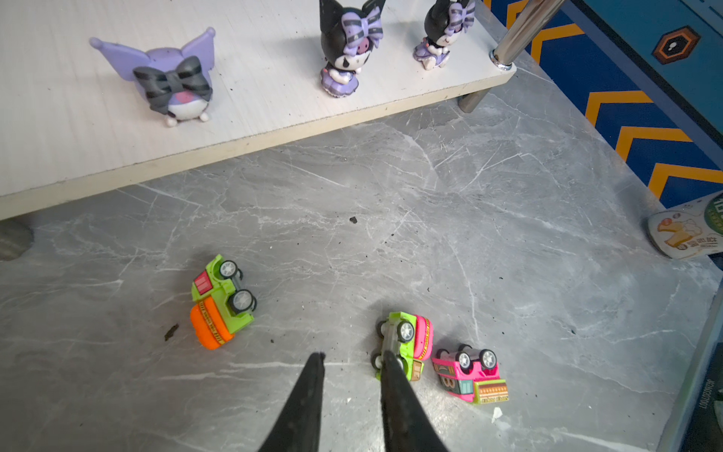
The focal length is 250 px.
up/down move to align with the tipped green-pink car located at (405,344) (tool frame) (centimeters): 6.9 down
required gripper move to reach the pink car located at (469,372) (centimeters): 8.9 to the right, then 9.1 down, then 5.9 forward
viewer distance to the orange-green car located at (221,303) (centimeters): 16.3
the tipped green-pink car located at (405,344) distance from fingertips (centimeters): 10.3
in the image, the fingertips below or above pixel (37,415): above
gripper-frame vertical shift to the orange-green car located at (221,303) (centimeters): 3.0 down
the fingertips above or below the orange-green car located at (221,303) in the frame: below
